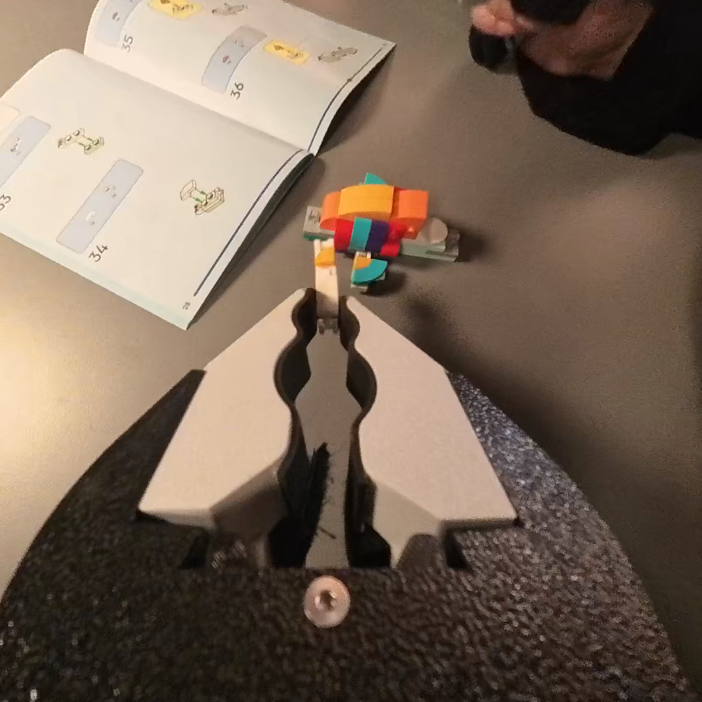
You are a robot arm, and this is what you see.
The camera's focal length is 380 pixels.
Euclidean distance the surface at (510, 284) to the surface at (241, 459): 17.5 centimetres
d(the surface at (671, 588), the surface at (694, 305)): 13.6 centimetres
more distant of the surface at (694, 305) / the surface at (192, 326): The surface at (694, 305)
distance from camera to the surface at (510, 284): 20.3 centimetres
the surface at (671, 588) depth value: 16.1 centimetres
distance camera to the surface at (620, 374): 19.2 centimetres
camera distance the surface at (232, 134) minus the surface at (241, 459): 13.5 centimetres
